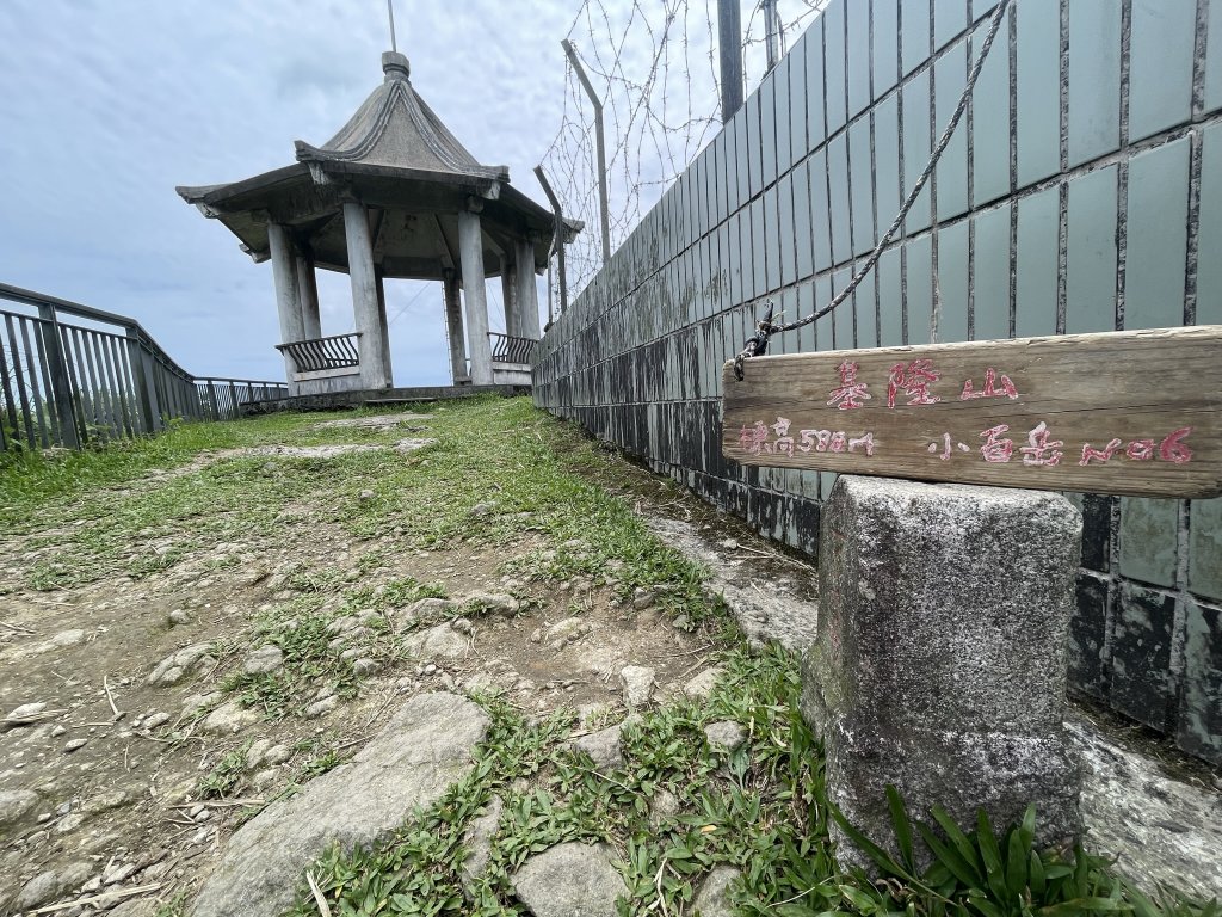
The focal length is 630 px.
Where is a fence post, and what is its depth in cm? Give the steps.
Location: (59, 377)
Edge pixels: (44, 303), (72, 448)
Size in the image = √((72 − 44)² + (448 − 303)²) = 148 px
Actual size ≈ 92.5 cm
Distance = focal length × actual size / size in the image = 630 × 92.5 / 148 = 393.8 cm
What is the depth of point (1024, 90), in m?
1.366
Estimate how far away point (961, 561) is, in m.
1.110
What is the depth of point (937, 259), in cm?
153.2
